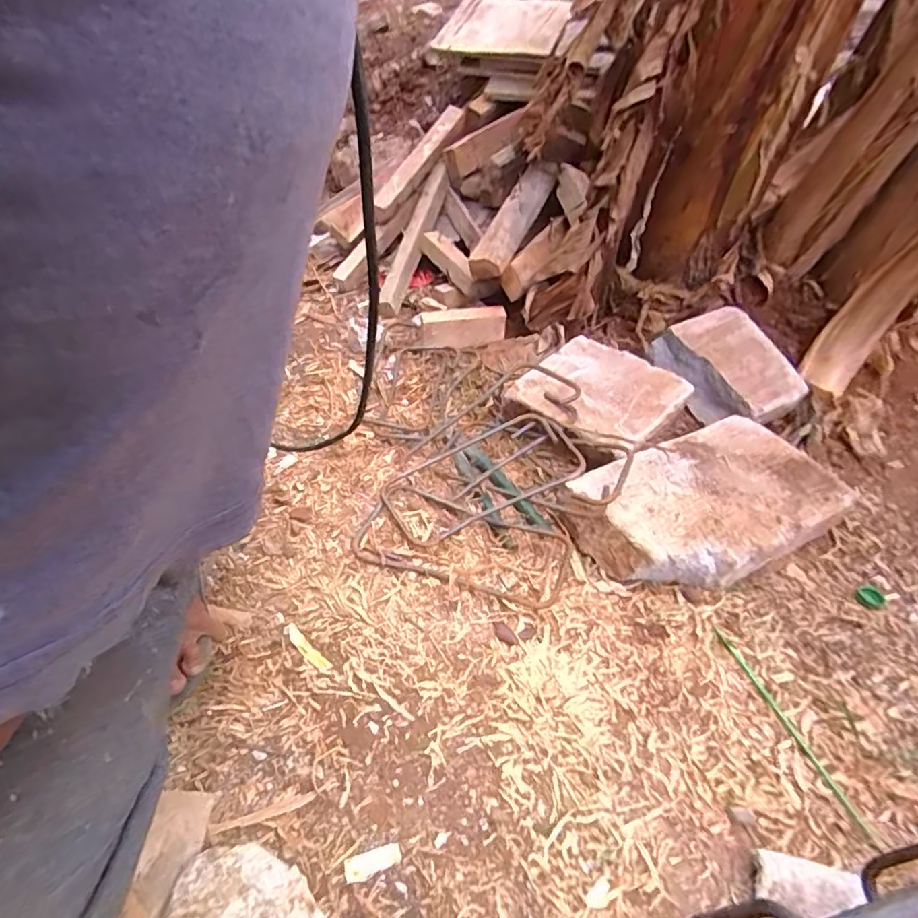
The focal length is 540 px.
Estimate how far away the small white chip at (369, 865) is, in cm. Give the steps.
Edges: (343, 875), (401, 852)
Physical size ≈ 4.9 cm
Size in pixels = √((401 - 343)² + (875 - 852)²) = 62 px
Depth = focal length · physical size / size in pixels = 540 · 4.9 / 62 = 42.7 cm
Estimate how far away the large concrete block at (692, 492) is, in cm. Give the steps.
Edges: (595, 562), (827, 470)
Physical size ≈ 33.3 cm
Size in pixels = √((827 - 595)² + (562 - 470)²) = 250 px
Depth = focal length · physical size / size in pixels = 540 · 33.3 / 250 = 71.9 cm
